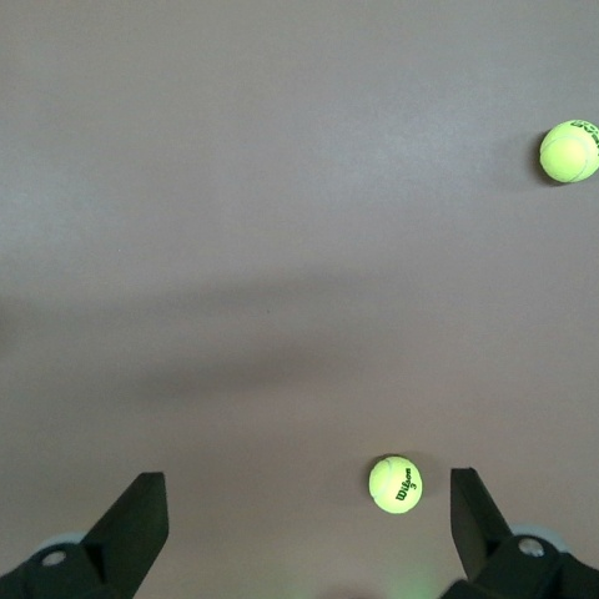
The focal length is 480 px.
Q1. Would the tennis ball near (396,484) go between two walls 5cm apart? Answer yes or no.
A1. no

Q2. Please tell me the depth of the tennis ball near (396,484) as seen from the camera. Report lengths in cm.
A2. approximately 60.0cm

